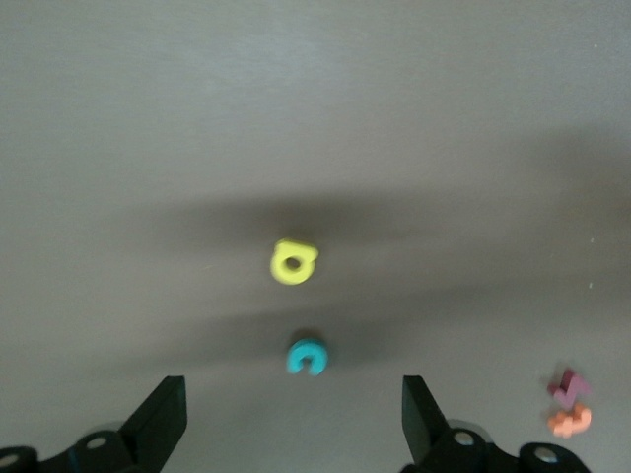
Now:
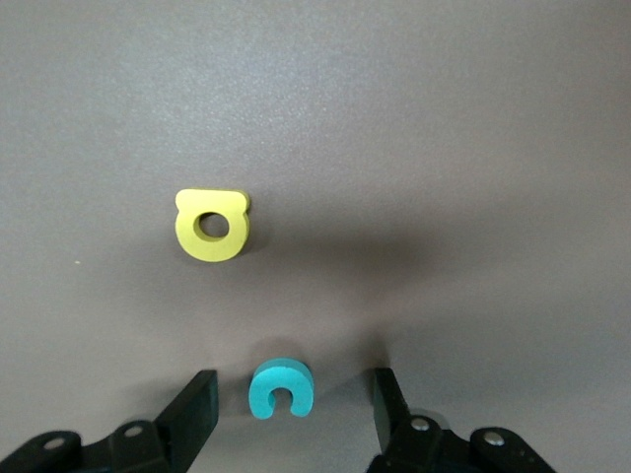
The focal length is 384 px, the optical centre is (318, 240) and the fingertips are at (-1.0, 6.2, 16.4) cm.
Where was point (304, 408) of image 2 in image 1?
[317, 371]
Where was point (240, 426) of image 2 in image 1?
[276, 376]
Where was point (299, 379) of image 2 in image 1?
[318, 354]
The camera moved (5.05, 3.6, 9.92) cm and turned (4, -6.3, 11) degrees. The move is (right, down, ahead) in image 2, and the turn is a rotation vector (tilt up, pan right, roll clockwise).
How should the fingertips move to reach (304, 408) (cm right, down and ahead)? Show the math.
Same point in image 1: (317, 371)
Lens distortion: small
Without the rotation = (317, 371) rotated by (-4, 6.3, -11) degrees = (388, 397)
Disparity in x = 388 - 304 = 84 px
Pixels from centre = 388 - 318 = 70 px
Depth = (focal length * move right - pixels from centre * move ahead) / disparity = (384 * 5.05 - 70 * 9.92) / 84 = (1939.2 - 694.4) / 84 = 1244.8 / 84 = 14.8 cm
Right of the camera = (x - centre x) * depth / focal length = (304 - 318) * 14.8 / 384 = -0.5 cm
Down from the camera = (y - centre y) * depth / focal length = (408 - 240) * 14.8 / 384 = 6.5 cm
From the fingertips = (right, down, depth) - fingertips = (-0.5, 6.5, 14.8) - (-1.0, 6.2, 16.4) = (0.5, 0.3, -1.6) cm
Would closing now pinch that exact spot? yes
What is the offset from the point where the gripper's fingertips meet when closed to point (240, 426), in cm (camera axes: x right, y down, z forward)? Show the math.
Same point in image 1: (276, 376)
Lens distortion: small
Without the rotation = (276, 376) rotated by (-4, 6.3, -11) degrees = (348, 408)
Disparity in x = 348 - 240 = 108 px
Pixels from centre = 348 - 318 = 30 px
Depth = (focal length * move right - pixels from centre * move ahead) / disparity = (384 * 5.05 - 30 * 9.92) / 108 = (1939.2 - 297.6) / 108 = 1641.6 / 108 = 15.2 cm
Right of the camera = (x - centre x) * depth / focal length = (240 - 318) * 15.2 / 384 = -3.1 cm
Down from the camera = (y - centre y) * depth / focal length = (426 - 240) * 15.2 / 384 = 7.4 cm
From the fingertips = (right, down, depth) - fingertips = (-3.1, 7.4, 15.2) - (-1.0, 6.2, 16.4) = (-2.1, 1.2, -1.2) cm
Would closing now pinch that exact spot? maybe
